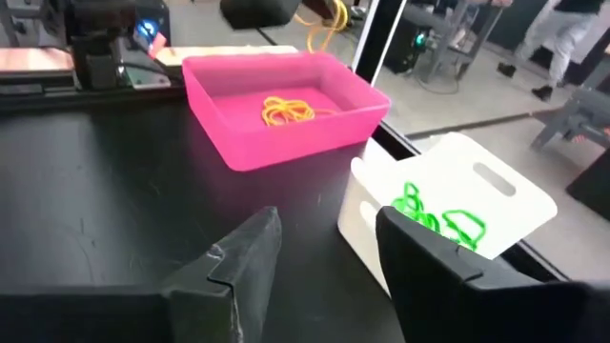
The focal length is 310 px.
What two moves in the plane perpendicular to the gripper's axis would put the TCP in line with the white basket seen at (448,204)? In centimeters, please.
right 17.3 cm, then down 12.4 cm
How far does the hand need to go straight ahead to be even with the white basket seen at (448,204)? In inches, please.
10.1 in
